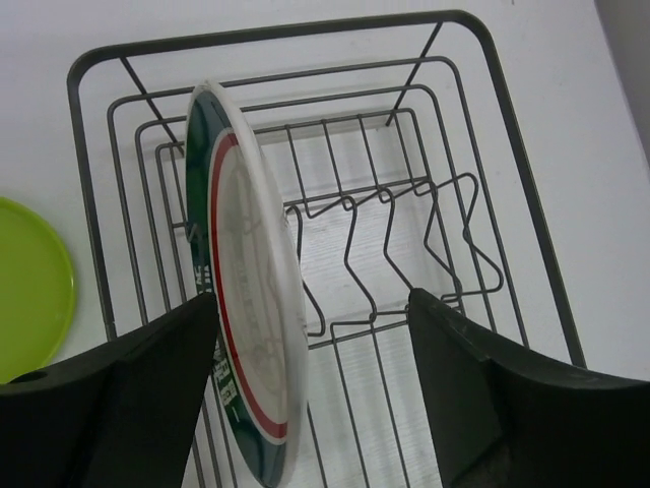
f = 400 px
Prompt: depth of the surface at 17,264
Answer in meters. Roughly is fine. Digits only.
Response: 0.29

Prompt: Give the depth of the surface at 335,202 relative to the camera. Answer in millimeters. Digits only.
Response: 334

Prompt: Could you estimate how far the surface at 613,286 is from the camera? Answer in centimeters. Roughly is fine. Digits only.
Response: 37

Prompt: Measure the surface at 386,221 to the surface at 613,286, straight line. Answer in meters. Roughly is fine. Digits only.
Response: 0.23

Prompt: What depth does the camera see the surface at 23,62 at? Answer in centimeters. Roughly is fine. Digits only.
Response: 31

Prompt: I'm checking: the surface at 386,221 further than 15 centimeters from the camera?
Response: Yep

